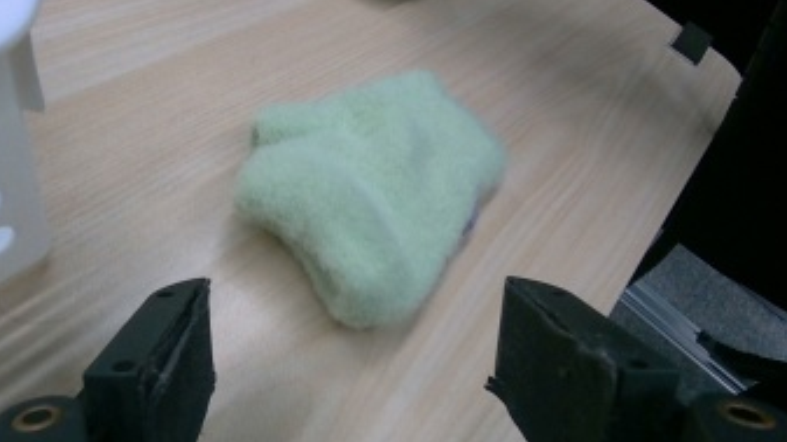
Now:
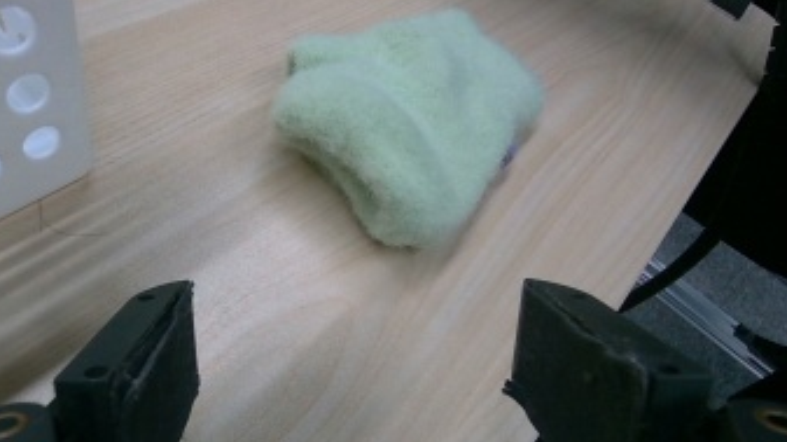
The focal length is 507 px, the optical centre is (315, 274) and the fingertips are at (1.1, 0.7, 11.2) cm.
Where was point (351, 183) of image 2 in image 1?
[311, 265]
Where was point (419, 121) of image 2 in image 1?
[380, 201]
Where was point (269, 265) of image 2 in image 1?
[229, 347]
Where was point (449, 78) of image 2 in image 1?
[411, 152]
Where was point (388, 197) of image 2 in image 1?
[346, 286]
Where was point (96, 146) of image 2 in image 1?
[55, 223]
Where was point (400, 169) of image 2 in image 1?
[358, 258]
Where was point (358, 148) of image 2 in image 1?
[317, 236]
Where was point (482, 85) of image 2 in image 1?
[443, 154]
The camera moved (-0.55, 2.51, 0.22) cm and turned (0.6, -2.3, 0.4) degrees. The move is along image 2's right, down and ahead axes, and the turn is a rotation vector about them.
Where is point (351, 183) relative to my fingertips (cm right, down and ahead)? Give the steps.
Same point in image 1: (311, 265)
Lens distortion: small
Without the rotation = (311, 265) rotated by (-0.6, 2.3, -0.4) degrees = (331, 270)
Disparity in y = 270 - 183 = 87 px
Pixels from centre = 270 - 274 = -4 px
Depth = (focal length * move down - pixels from centre * move ahead) / disparity = (507 * 2.51 - (-4) * 0.22) / 87 = (1272.57 - (-0.88)) / 87 = 1273.45 / 87 = 14.6 cm
Right of the camera = (x - centre x) * depth / focal length = (351 - 315) * 14.6 / 507 = 1.0 cm
Down from the camera = (y - centre y) * depth / focal length = (183 - 274) * 14.6 / 507 = -2.6 cm
From the fingertips = (right, down, depth) - fingertips = (1.0, -2.6, 14.6) - (1.1, 0.7, 11.2) = (-0.1, -3.3, 3.4) cm
Between the fingers? no
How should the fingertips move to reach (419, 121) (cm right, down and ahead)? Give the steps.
Same point in image 1: (380, 201)
Lens distortion: small
Without the rotation = (380, 201) rotated by (-0.6, 2.3, -0.4) degrees = (400, 205)
Disparity in y = 205 - 121 = 84 px
Pixels from centre = 205 - 274 = -69 px
Depth = (focal length * move down - pixels from centre * move ahead) / disparity = (507 * 2.51 - (-69) * 0.22) / 84 = (1272.57 - (-15.18)) / 84 = 1287.75 / 84 = 15.3 cm
Right of the camera = (x - centre x) * depth / focal length = (419 - 315) * 15.3 / 507 = 3.1 cm
Down from the camera = (y - centre y) * depth / focal length = (121 - 274) * 15.3 / 507 = -4.6 cm
From the fingertips = (right, down, depth) - fingertips = (3.1, -4.6, 15.3) - (1.1, 0.7, 11.2) = (2.0, -5.3, 4.1) cm
Between the fingers? no
